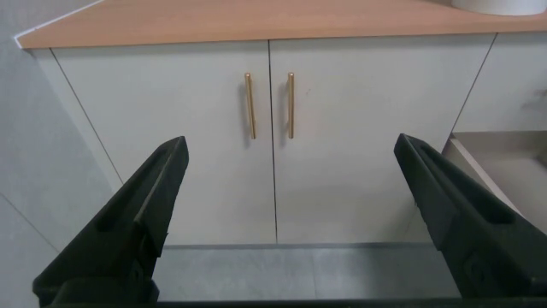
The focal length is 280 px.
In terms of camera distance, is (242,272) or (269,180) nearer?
(269,180)

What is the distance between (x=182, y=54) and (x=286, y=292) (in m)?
0.756

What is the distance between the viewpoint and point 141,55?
0.493 metres

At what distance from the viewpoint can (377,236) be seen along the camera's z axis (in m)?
0.861

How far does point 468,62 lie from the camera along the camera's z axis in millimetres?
493

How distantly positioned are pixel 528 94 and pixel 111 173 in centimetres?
93.6

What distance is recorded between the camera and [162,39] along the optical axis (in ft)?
1.533

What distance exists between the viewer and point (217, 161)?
65.8 cm

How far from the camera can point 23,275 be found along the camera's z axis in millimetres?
487

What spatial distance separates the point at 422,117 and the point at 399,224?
1.237ft

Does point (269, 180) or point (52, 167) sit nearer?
point (52, 167)

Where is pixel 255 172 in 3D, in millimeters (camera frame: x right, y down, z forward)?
(-39, 30, 682)

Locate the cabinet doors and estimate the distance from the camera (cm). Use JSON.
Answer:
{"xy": [266, 128], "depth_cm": 59.6}

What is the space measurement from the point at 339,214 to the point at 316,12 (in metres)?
0.521

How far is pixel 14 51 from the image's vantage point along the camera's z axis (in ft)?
1.543

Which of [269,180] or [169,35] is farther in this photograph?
[269,180]

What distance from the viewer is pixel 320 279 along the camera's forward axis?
911 mm

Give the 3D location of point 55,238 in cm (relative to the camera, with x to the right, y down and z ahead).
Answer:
(-43.4, 15.7, 55.2)
